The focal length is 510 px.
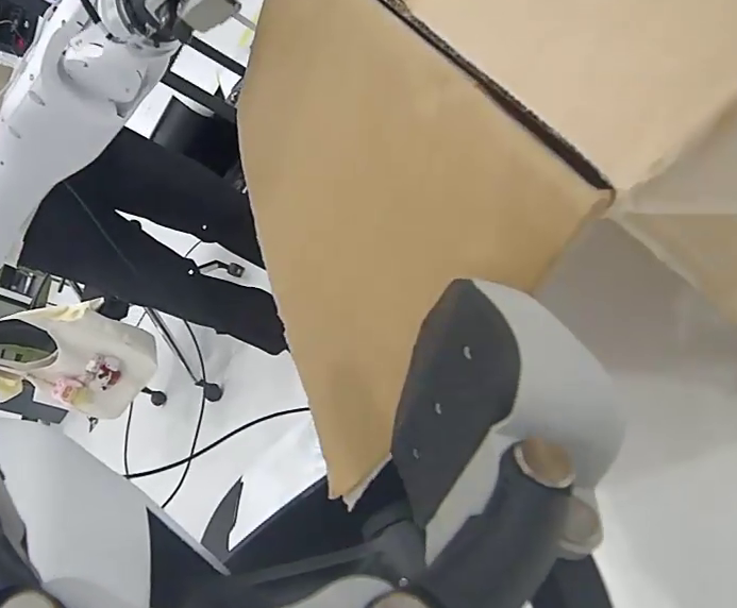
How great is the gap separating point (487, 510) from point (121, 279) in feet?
3.219

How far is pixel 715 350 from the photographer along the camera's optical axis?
0.228m

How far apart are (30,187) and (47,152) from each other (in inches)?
2.11

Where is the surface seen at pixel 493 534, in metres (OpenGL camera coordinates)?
(0.016, -0.031, -0.076)

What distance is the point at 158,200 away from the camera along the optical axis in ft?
3.155

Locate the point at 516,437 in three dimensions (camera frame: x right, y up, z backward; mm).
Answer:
(22, -21, -86)

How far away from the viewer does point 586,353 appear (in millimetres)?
95

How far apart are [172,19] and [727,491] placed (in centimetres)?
40.8

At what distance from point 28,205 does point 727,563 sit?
0.627 meters

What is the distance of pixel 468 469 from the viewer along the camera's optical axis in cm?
8.5

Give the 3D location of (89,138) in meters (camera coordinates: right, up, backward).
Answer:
(-0.294, 0.170, -0.484)

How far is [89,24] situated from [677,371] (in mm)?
491

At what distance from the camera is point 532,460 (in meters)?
0.082

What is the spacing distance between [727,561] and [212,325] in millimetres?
1019

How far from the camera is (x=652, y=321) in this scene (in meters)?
0.248

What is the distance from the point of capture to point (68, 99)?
44.1 centimetres

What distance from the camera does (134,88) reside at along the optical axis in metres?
0.444

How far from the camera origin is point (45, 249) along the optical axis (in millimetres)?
814
